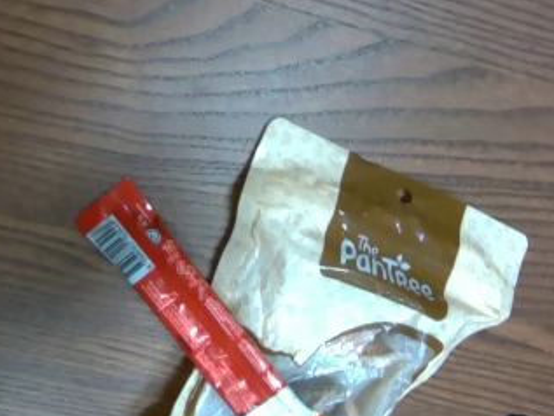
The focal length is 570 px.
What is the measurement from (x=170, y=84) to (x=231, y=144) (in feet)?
0.132

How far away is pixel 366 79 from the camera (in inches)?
11.39

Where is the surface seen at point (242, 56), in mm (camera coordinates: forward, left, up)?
(271, 17, 70)

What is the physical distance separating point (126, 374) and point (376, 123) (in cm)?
17.9

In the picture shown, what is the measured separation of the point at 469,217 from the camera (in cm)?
31.0

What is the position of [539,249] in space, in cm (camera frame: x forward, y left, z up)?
(33.2, -13.9, -2.3)

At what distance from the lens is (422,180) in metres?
0.306

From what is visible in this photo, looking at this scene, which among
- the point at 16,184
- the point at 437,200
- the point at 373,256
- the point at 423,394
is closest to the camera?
the point at 16,184

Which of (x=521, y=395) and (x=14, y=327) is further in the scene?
(x=521, y=395)

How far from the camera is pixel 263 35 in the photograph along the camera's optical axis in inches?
10.72

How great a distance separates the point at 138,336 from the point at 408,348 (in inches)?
5.31

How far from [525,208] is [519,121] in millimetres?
46

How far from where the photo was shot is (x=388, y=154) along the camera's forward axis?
11.77 inches

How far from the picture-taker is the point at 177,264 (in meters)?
0.266

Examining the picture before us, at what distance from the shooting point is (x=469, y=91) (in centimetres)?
30.5

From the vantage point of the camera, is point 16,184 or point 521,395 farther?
point 521,395

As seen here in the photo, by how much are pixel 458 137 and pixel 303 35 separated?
0.095 m

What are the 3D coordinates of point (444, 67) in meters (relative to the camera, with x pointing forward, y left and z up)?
(0.299, -0.080, 0.068)

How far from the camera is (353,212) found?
0.281 metres

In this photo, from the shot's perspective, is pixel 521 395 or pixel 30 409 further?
pixel 521 395

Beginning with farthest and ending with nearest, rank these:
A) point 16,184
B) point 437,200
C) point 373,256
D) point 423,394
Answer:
1. point 423,394
2. point 437,200
3. point 373,256
4. point 16,184

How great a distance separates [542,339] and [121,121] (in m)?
0.262

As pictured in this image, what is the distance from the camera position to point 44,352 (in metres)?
0.267
